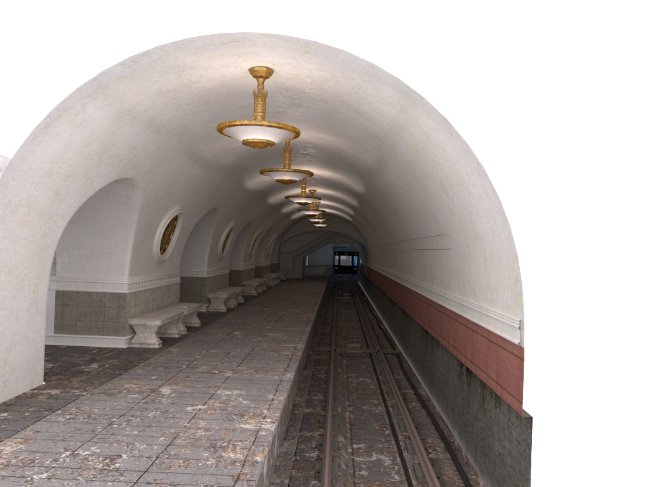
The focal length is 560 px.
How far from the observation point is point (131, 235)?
992 cm

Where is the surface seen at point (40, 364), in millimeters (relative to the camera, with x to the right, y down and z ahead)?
(-3625, 1551, 7184)

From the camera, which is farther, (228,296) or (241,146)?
(228,296)

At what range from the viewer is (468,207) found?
6.85 metres

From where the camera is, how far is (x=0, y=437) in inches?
206

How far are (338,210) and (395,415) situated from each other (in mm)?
18372

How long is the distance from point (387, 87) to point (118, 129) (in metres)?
3.42

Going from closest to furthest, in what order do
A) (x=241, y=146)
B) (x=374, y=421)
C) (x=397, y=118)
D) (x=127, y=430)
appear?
1. (x=127, y=430)
2. (x=397, y=118)
3. (x=374, y=421)
4. (x=241, y=146)

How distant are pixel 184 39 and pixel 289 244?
1176 inches

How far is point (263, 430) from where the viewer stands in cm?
573

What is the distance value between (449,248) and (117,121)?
5.16 m

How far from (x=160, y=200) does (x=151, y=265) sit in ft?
5.10

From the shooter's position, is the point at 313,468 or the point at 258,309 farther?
the point at 258,309

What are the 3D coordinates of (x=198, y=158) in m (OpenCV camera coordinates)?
(-2.31, -1.56, 10.25)

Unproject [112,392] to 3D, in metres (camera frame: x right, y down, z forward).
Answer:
(-2.63, 1.84, 6.95)

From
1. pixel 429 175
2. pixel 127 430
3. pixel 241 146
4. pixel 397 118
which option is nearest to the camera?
pixel 127 430

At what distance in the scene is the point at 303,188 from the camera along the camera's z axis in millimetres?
15259

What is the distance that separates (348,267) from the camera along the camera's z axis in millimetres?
43269

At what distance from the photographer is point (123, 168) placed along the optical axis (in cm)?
813

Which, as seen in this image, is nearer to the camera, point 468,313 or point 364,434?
point 468,313

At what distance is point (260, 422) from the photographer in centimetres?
600

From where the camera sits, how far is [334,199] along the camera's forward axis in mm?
22490

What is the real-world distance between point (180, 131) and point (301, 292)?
1671cm
